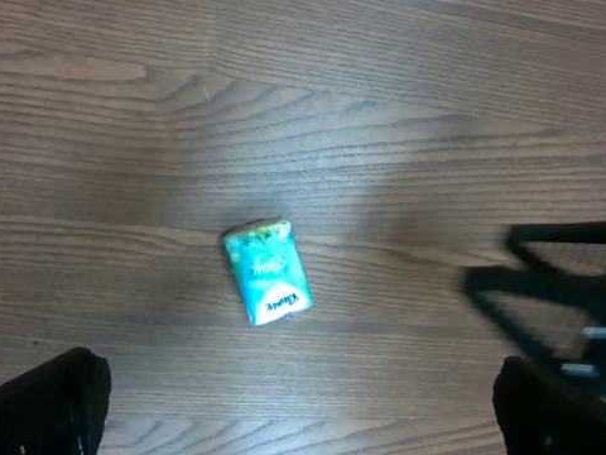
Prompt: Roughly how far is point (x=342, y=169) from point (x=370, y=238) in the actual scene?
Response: Approximately 0.06 m.

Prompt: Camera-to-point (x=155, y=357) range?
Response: Approximately 0.33 m.

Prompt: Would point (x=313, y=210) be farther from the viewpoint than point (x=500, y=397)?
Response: Yes.

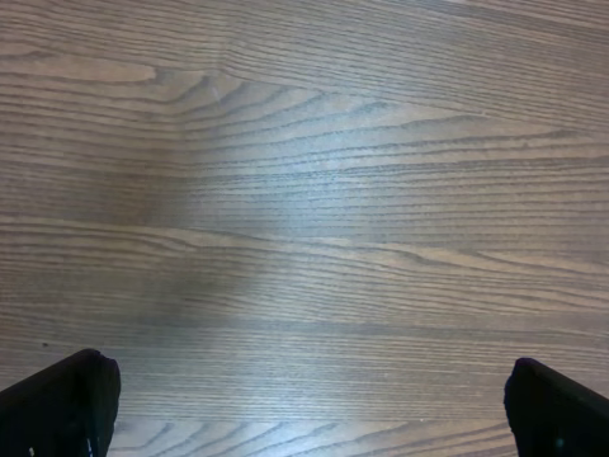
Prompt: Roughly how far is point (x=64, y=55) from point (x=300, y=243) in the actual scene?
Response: Approximately 0.23 m.

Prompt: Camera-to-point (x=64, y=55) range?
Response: Approximately 0.30 m.

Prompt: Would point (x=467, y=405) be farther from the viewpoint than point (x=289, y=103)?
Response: Yes.

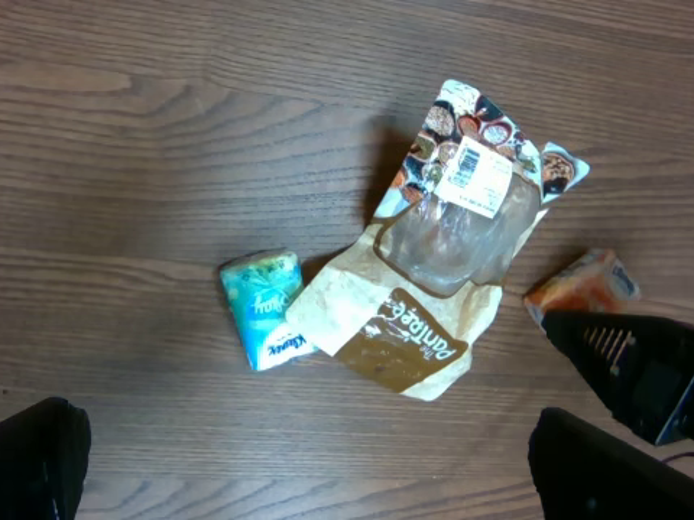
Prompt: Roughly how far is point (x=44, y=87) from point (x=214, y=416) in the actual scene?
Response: Approximately 0.25 m.

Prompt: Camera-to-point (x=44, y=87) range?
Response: Approximately 0.29 m.

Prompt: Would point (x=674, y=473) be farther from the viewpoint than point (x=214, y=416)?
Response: No.

